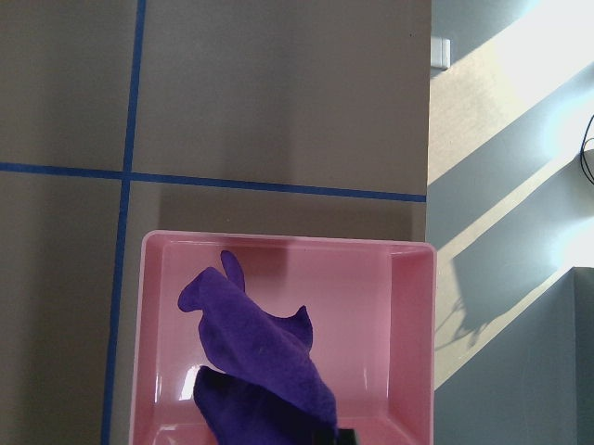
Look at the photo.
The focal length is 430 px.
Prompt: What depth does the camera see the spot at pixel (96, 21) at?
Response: approximately 21.0 inches

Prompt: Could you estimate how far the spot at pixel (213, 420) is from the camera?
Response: approximately 12.5 inches

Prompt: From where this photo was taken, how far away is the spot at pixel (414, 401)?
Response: approximately 20.3 inches

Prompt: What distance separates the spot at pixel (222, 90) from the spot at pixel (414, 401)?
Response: approximately 18.0 inches

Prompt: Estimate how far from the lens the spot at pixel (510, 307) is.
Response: approximately 60.9 inches

